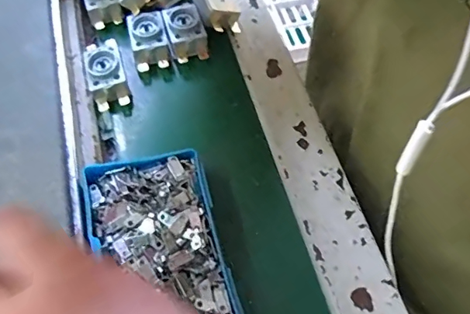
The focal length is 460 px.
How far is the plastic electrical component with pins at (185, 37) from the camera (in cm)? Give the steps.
Edge pixels: (185, 3), (201, 60)
True size ≈ 4.4 cm
Apparent size = sqrt((201 - 185)^2 + (60 - 3)^2) = 59 px
Depth = focal length * true size / apparent size = 460 * 4.4 / 59 = 34.3 cm
